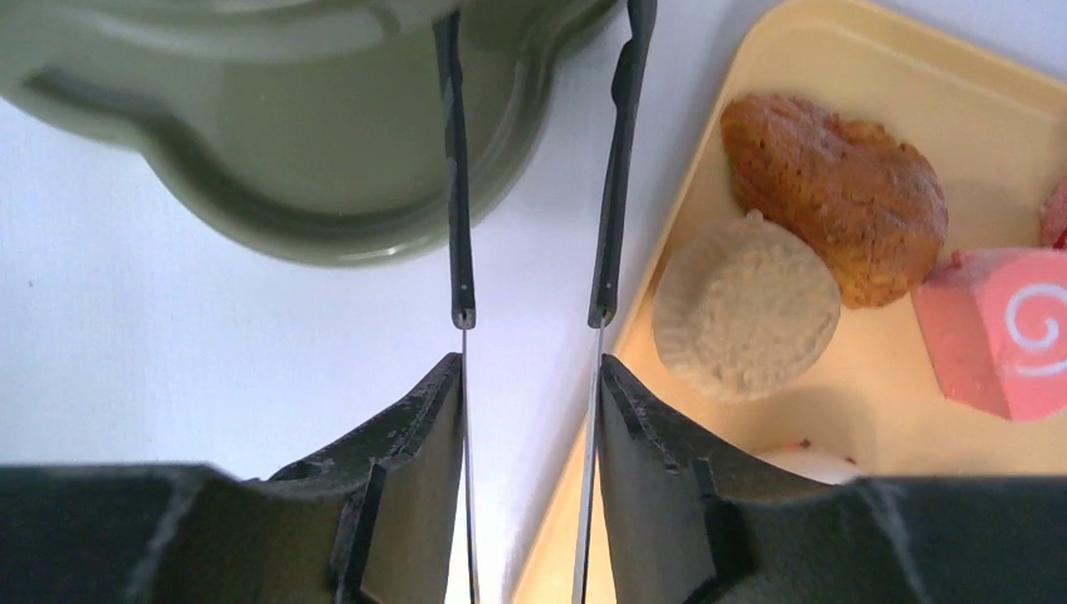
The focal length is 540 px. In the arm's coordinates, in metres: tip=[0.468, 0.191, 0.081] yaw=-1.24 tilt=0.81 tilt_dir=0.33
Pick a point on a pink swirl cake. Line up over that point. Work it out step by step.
Pink swirl cake: at (990, 296)
Where the gripper would land: (533, 328)
Error right in the picture ≈ 0.159 m
Error up in the picture ≈ 0.016 m
Picture right, in the arm's axes = (cos(yaw), sin(yaw)) = (cos(-1.24), sin(-1.24)) = (0.325, -0.946)
Picture up, in the arm's axes = (-sin(yaw), cos(yaw)) = (0.946, 0.325)
Move = error right × picture right + error up × picture up = 0.159 × (0.325, -0.946) + 0.016 × (0.946, 0.325) = (0.067, -0.145) m
New position = tip + move = (0.468, 0.191) + (0.067, -0.145) = (0.535, 0.046) m
Distance to move = √(0.067² + (-0.145)²) = 0.160 m
Lined up before moving (within 0.02 m)? 0.160 ≥ 0.02, so no
